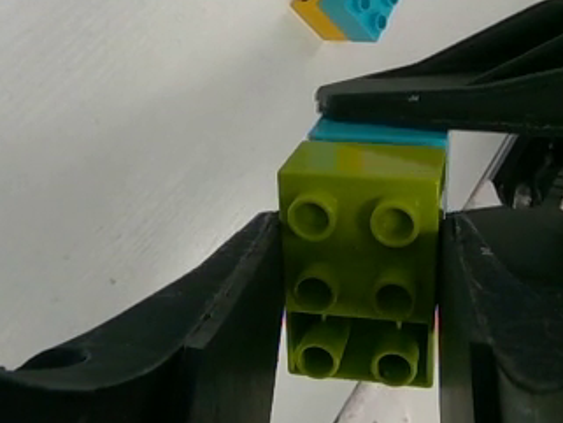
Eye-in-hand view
Please compute the straight-line distance between pixel [153, 83] and the lime green brick near [358, 283]. Measure in inches.
=> approx. 7.9 in
I want to know how far pixel [311, 262] is from the camera. Measure in inches.
=> approx. 5.4 in
Need depth of the lime green brick near [358, 283] from the camera. Measure in inches.
=> approx. 5.4 in
What is the distance between the camera and pixel [441, 213] (inches)?
=> approx. 5.3 in
From this vantage point, how far off is pixel [432, 293] (inches)?
=> approx. 5.3 in
Please verify whether the lens is less than 29 in from pixel [153, 83]. (yes/no)
=> yes
